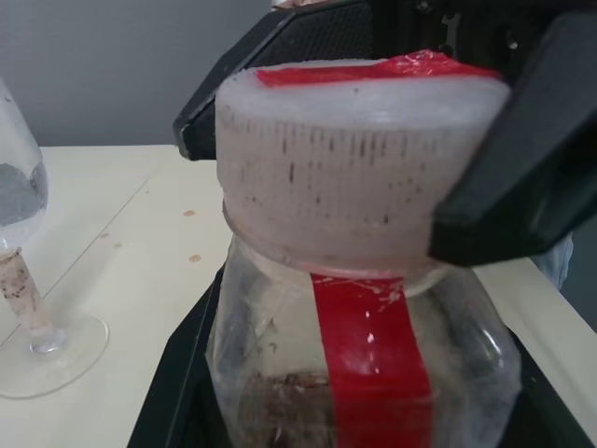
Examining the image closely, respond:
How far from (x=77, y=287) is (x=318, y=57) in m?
0.296

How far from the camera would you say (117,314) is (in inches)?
10.64

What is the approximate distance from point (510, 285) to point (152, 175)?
0.420m

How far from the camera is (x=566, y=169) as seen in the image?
0.054m

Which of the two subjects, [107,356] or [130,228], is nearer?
[107,356]

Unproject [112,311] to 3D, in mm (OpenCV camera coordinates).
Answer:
(-139, 63, 272)

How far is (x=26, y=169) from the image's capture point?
174 mm

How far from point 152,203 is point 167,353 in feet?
1.247

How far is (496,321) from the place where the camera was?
2.74 inches

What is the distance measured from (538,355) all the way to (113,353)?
0.278 metres

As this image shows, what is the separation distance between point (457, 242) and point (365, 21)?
6.3 centimetres

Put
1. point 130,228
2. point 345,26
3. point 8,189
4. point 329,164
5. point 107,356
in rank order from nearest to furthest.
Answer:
1. point 329,164
2. point 345,26
3. point 8,189
4. point 107,356
5. point 130,228

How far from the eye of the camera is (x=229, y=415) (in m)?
0.061

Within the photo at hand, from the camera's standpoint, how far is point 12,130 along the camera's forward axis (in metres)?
0.164

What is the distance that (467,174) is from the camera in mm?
55

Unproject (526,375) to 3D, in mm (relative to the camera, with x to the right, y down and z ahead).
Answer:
(41, 27, 65)

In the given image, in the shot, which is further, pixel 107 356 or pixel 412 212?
pixel 107 356

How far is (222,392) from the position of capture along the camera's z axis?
0.201 ft

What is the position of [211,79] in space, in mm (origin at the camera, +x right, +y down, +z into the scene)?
(-16, -27, 67)

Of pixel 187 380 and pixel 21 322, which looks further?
pixel 21 322

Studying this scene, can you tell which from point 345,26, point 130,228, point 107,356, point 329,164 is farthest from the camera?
point 130,228

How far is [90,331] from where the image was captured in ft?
0.829
